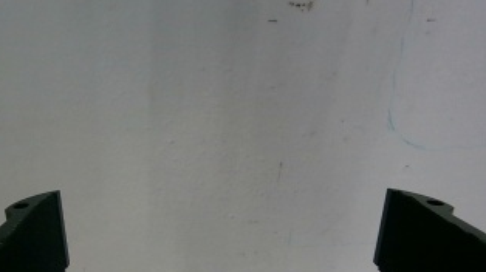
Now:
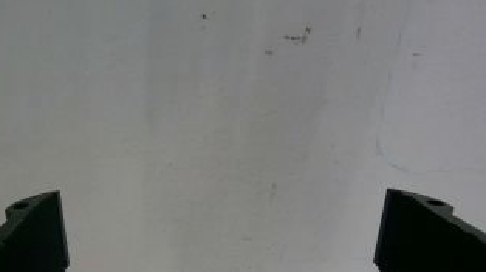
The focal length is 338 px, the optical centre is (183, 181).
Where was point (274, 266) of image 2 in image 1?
[282, 251]
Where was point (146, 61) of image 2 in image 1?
[145, 32]
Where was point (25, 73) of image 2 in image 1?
[21, 47]
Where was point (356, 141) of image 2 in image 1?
[367, 116]
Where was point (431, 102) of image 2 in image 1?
[446, 73]
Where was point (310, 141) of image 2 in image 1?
[318, 116]
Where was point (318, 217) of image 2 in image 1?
[327, 198]
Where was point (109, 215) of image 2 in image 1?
[109, 197]
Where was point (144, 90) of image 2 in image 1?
[144, 63]
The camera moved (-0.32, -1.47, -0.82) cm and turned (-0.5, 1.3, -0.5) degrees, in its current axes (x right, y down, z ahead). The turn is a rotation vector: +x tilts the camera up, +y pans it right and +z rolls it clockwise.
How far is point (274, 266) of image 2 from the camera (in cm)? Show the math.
Same point in image 1: (282, 251)
Lens distortion: small
With the camera's turn undone = (282, 251) rotated by (0.5, -1.3, 0.5) degrees = (273, 248)
Parallax in y = 248 - 266 = -18 px
Pixels from centre = 248 - 181 = 67 px
Depth = (focal length * move down - pixels from centre * move ahead) / parallax = (338 * (-1.47) - 67 * (-0.82)) / (-18) = (-496.86 - (-54.94)) / (-18) = -441.92 / (-18) = 24.6 cm
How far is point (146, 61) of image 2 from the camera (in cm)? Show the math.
Same point in image 1: (145, 32)
Lens distortion: small
With the camera's turn undone = (145, 32) rotated by (0.5, -1.3, 0.5) degrees = (138, 28)
Parallax in y = 28 - 61 = -33 px
Pixels from centre = 28 - 181 = -153 px
Depth = (focal length * move down - pixels from centre * move ahead) / parallax = (338 * (-1.47) - (-153) * (-0.82)) / (-33) = (-496.86 - 125.46) / (-33) = -622.32 / (-33) = 18.9 cm
